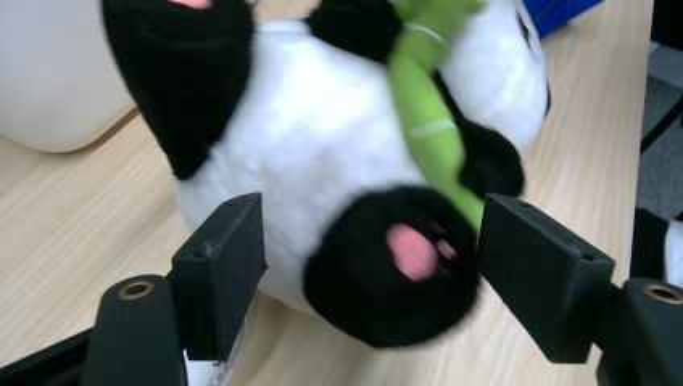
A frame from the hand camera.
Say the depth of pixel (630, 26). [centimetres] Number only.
32.6
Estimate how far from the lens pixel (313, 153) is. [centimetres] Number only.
11.8
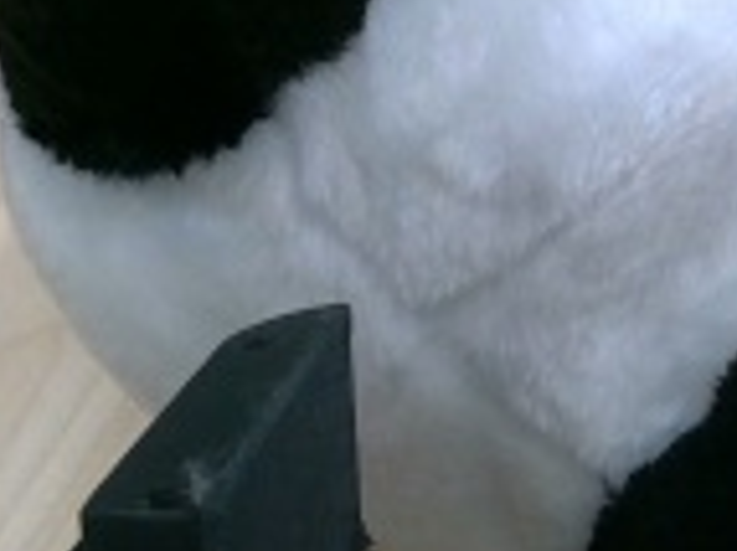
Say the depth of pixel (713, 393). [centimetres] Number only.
11.2
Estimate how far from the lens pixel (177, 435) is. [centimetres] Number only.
8.1
